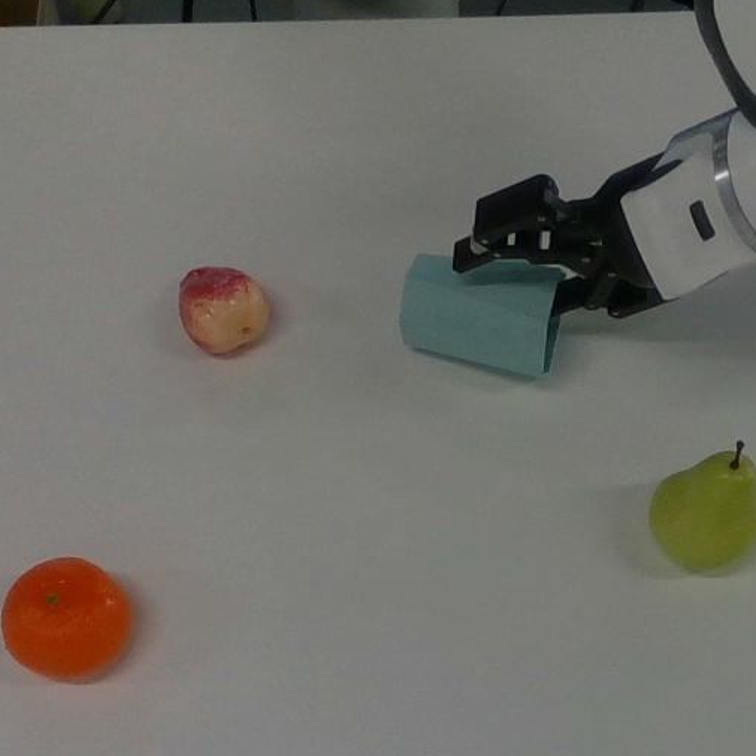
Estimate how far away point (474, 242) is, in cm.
86.5
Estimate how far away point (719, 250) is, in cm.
74.0
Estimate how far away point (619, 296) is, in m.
0.92
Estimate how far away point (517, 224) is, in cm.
81.9
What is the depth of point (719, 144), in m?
0.74
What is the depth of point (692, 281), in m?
0.73
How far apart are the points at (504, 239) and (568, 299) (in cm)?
9.4
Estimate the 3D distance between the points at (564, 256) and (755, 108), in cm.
17.6
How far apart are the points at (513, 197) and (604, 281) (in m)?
0.09
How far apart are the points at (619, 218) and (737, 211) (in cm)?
8.5
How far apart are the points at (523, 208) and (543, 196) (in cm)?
1.4
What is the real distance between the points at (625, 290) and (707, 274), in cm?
18.6
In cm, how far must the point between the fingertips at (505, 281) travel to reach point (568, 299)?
4.6
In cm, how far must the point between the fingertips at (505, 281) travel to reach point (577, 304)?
5.2
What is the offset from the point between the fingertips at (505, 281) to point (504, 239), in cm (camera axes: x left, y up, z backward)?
0.2, 1.5, 6.8
